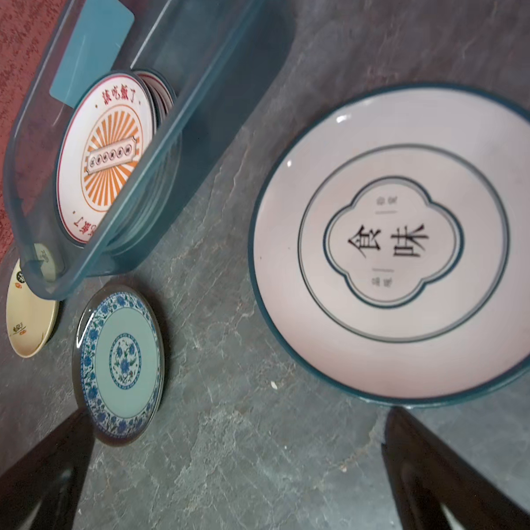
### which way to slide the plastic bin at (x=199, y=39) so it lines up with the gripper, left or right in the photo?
right

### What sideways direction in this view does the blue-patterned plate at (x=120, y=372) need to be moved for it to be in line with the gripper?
right

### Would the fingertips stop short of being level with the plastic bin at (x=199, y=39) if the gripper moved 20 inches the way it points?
No

